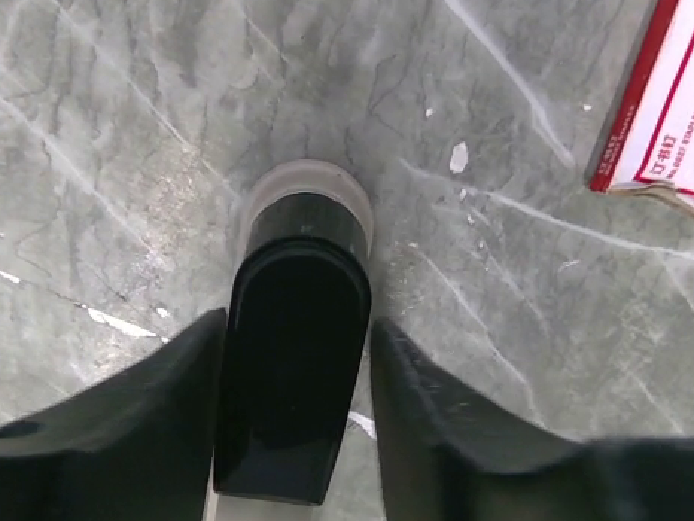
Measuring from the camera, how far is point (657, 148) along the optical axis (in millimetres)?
157

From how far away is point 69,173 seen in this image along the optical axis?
0.519 feet

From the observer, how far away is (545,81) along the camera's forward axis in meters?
0.16

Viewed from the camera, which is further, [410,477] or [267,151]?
[267,151]

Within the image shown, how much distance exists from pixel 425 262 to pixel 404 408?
3.42 inches

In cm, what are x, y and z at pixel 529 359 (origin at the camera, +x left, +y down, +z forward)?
(-5.6, 3.1, 18.2)

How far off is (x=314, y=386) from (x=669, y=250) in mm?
121

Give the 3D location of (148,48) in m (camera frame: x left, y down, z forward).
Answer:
(0.053, -0.056, 0.152)

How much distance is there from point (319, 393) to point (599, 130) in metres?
0.11

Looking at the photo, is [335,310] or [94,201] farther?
[94,201]

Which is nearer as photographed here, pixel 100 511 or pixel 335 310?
pixel 100 511

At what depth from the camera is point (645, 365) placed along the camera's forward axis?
0.610ft

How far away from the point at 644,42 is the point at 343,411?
5.02 inches

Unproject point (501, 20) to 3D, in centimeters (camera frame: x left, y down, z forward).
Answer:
(-4.1, -6.4, 15.7)

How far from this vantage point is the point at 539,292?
177 millimetres

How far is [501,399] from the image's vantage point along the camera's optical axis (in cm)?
18.5

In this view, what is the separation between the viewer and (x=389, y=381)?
0.10 m

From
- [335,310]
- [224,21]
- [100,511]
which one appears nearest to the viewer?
[100,511]

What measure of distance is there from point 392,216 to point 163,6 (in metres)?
0.08

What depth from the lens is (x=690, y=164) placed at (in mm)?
159

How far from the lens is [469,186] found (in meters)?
0.17

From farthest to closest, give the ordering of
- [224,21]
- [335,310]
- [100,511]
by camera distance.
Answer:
[224,21] > [335,310] > [100,511]

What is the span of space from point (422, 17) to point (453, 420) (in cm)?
11.4
